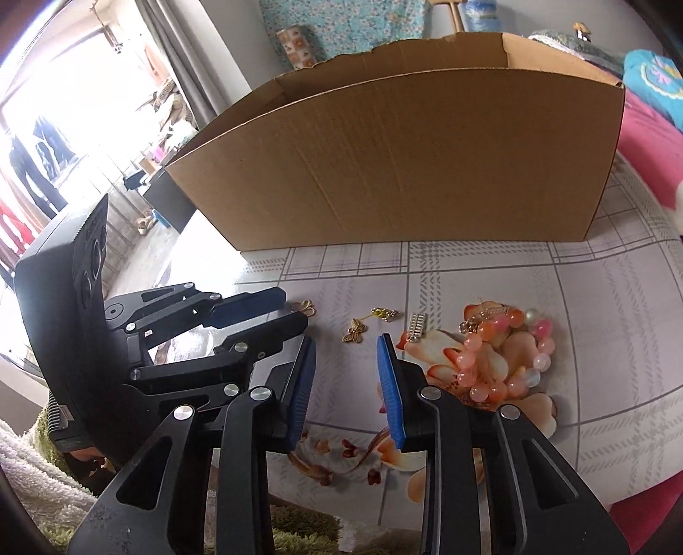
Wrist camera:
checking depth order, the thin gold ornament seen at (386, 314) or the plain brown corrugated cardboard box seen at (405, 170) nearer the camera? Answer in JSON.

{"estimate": "plain brown corrugated cardboard box"}

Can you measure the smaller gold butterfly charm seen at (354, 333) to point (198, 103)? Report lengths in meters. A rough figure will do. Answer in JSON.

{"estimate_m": 1.98}

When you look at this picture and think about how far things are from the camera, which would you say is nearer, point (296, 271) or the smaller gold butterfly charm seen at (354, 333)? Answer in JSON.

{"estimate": "smaller gold butterfly charm seen at (354, 333)"}

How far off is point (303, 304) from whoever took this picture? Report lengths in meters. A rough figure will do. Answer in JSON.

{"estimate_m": 0.18}

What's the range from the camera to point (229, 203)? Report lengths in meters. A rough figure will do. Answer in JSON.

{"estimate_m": 0.18}

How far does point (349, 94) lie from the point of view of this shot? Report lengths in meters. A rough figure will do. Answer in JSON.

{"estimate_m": 0.09}

